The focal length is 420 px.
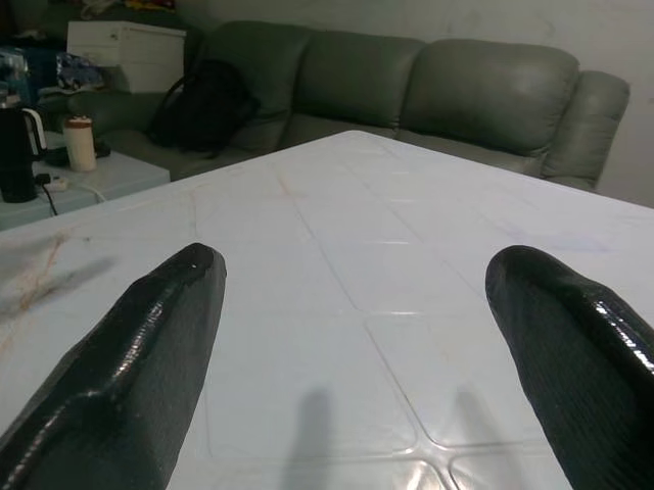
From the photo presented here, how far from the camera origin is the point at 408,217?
47.6 cm

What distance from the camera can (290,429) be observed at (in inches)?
8.29

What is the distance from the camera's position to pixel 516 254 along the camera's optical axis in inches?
3.69

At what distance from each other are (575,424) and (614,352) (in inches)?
0.64

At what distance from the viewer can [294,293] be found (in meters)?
0.318

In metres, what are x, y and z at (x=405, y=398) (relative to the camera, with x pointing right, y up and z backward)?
(0.045, -0.089, -0.236)

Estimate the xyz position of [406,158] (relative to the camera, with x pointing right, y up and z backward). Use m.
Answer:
(0.151, 0.155, -0.779)

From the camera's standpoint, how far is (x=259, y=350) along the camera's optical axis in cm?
25.9

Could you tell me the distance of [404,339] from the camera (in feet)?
0.925

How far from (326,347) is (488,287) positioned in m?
0.177

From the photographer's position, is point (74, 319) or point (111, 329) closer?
point (111, 329)

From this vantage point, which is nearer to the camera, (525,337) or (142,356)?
(142,356)

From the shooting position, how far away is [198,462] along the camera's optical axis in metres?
0.189

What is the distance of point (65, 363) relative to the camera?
5.9 centimetres

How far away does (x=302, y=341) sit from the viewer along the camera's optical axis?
271 millimetres

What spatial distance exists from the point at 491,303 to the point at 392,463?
0.434 ft

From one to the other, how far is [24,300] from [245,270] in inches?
5.93

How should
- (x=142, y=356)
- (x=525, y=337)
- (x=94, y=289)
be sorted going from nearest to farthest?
(x=142, y=356), (x=525, y=337), (x=94, y=289)

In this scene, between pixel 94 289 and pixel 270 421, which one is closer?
pixel 270 421

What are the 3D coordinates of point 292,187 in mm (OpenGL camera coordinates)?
(-41, 68, -524)

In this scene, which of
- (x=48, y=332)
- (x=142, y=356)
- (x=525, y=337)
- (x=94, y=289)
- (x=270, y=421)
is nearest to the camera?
(x=142, y=356)

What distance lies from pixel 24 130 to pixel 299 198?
2.735 ft

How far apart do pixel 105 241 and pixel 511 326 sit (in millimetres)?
352
